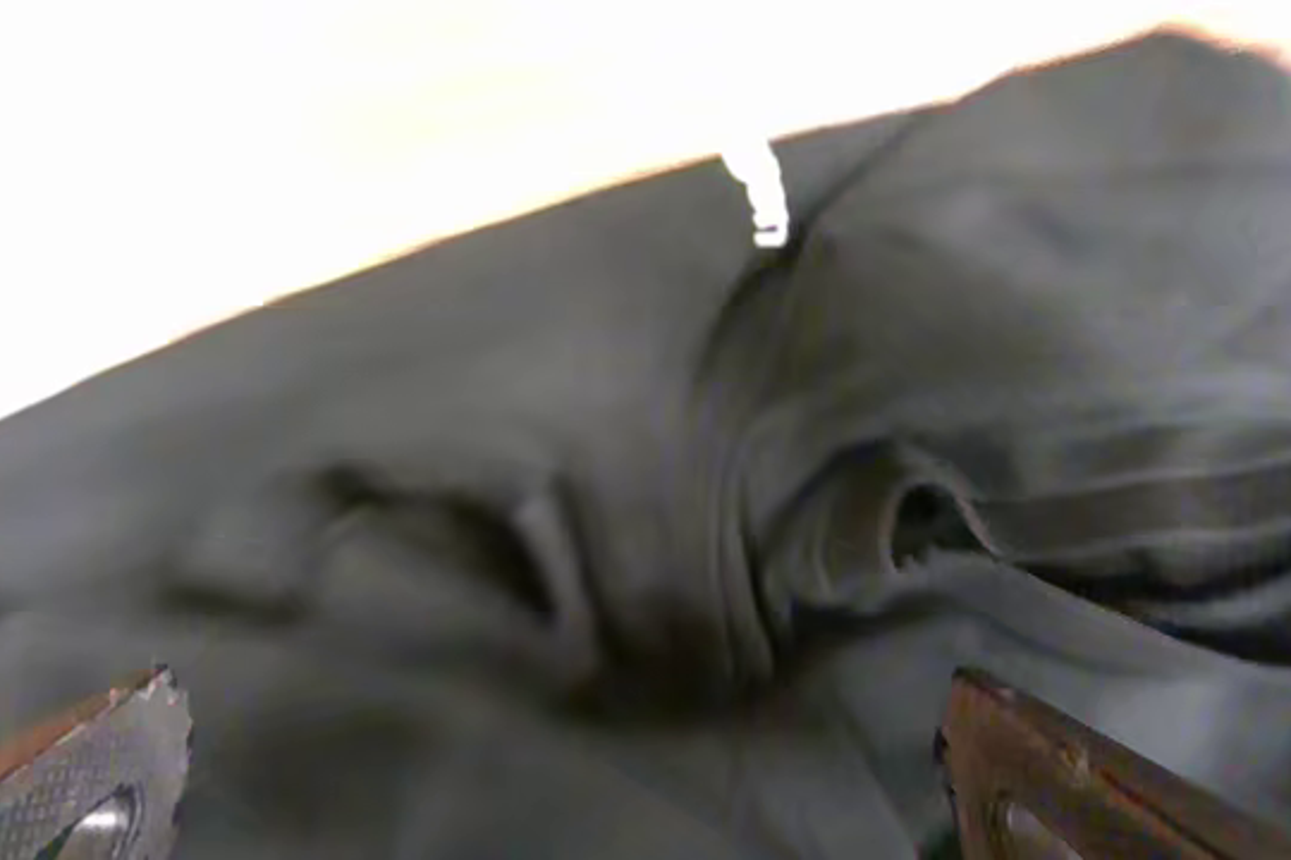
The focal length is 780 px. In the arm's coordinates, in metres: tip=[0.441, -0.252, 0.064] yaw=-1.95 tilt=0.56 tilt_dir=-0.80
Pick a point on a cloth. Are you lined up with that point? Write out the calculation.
Cloth: at (565, 524)
Going straight down, the gripper lands at: (484, 608)
Gap right in the image ≈ 0.017 m
Gap up in the image ≈ 0.017 m
Image right, in the arm's axes = (cos(yaw), sin(yaw)) = (cos(-1.95), sin(-1.95)) = (-0.370, -0.929)
Image up, in the arm's axes = (-sin(yaw), cos(yaw)) = (0.929, -0.370)
Move = gap right * image right + gap up * image up = 0.017 * (-0.370, -0.929) + 0.017 * (0.929, -0.370) = (0.010, -0.022) m
Target = tip + move = (0.441, -0.252) + (0.010, -0.022) = (0.451, -0.274) m
Length of the move = sqrt(0.010^2 + (-0.022)^2) = 0.024 m
Lined up (within 0.02 m)? 0.024 >= 0.02, so no
